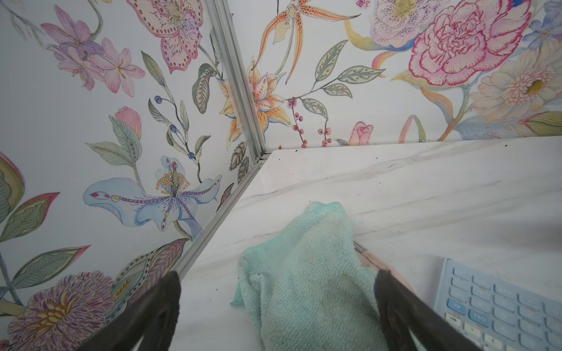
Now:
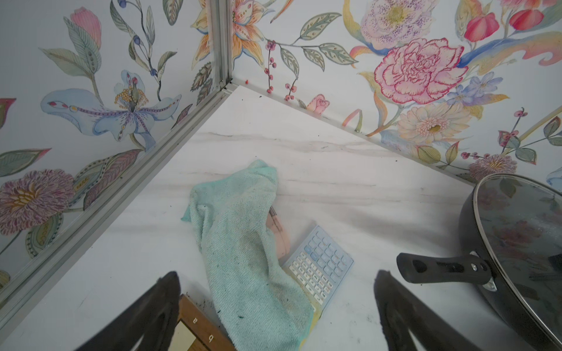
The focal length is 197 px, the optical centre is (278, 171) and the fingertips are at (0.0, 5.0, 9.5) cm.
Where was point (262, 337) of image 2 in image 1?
out of view
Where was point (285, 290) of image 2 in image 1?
out of view
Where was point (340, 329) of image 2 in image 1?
out of view
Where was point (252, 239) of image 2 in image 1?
[343, 295]
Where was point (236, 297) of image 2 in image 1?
out of view
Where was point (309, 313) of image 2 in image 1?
out of view
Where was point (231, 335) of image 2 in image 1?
out of view
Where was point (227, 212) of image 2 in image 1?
[289, 263]
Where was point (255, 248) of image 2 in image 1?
[356, 312]
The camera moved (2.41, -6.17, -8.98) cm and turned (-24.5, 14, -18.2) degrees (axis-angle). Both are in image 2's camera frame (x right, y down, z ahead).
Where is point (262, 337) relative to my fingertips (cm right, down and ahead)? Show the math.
In image 1: out of view, so can't triangulate
Depth by eye ≈ 22.9 cm
Right of the camera ≈ -1.9 cm
Down from the camera ≈ 18.2 cm
From the fingertips = (right, down, depth) − fingertips = (-1.9, 18.2, 22.9) − (0.0, 5.0, 9.5) = (-1.9, 13.2, 13.4) cm
If I closed now, would that point be between the fingertips? no
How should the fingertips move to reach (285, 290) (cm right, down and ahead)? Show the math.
In image 1: out of view, so can't triangulate
Depth by eye ≈ 25.4 cm
Right of the camera ≈ 0.9 cm
Down from the camera ≈ 14.3 cm
From the fingertips = (right, down, depth) − fingertips = (0.9, 14.3, 25.4) − (0.0, 5.0, 9.5) = (0.9, 9.3, 15.9) cm
If I closed now, would that point be between the fingertips? no
